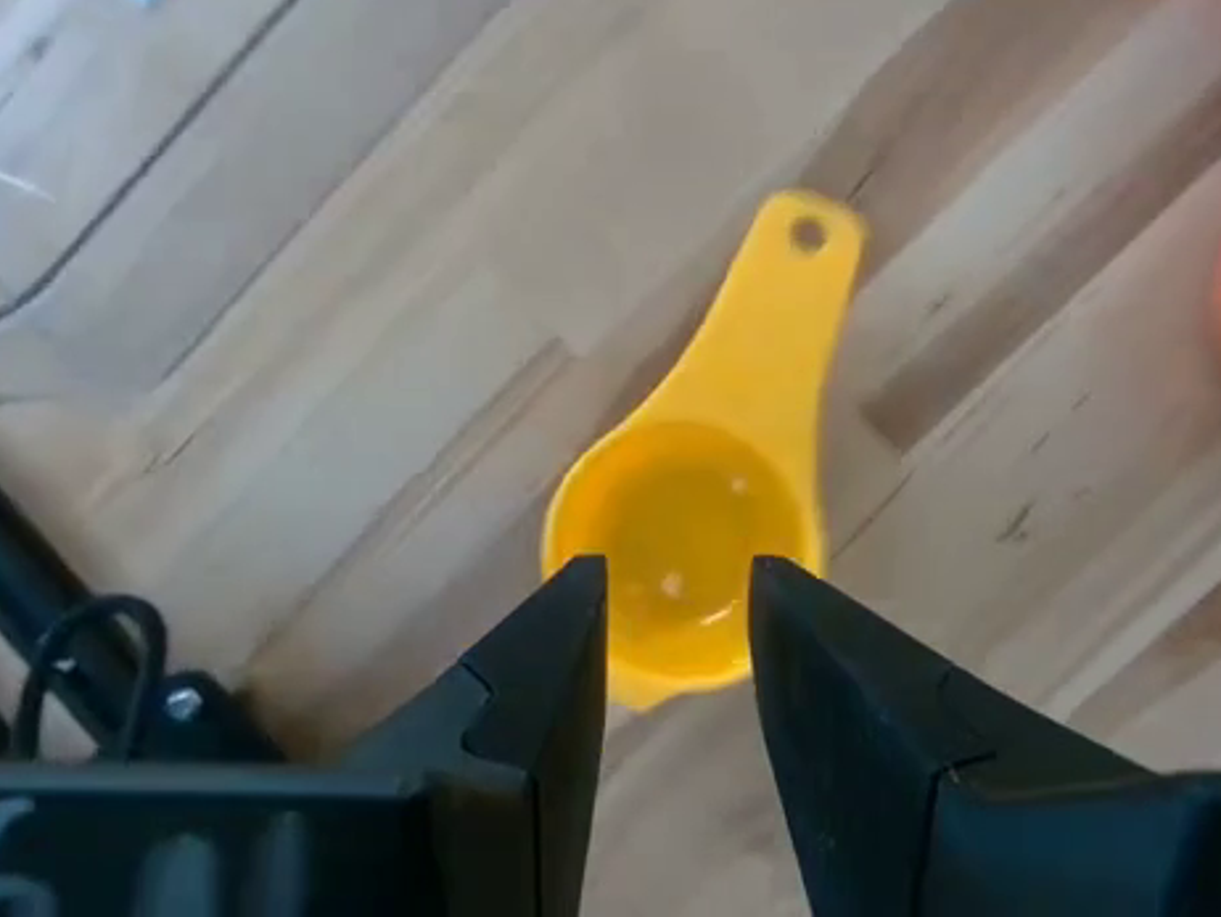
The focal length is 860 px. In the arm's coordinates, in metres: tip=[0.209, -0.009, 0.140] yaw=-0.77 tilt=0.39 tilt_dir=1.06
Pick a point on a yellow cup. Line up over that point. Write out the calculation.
Yellow cup: at (683, 516)
Where the gripper would land: (699, 525)
Error right in the picture ≈ -0.005 m
Error up in the picture ≈ 0.002 m
Picture right, in the arm's axes = (cos(yaw), sin(yaw)) = (cos(-0.77), sin(-0.77)) = (0.718, -0.696)
Picture up, in the arm's axes = (-sin(yaw), cos(yaw)) = (0.696, 0.718)
Move = error right * picture right + error up * picture up = -0.005 * (0.718, -0.696) + 0.002 * (0.696, 0.718) = (-0.002, 0.005) m
Target = tip + move = (0.209, -0.009) + (-0.002, 0.005) = (0.207, -0.004) m
Length of the move = sqrt((-0.002)^2 + 0.005^2) = 0.005 m
Lined up before the move (within 0.02 m)? 0.005 < 0.02, so yes
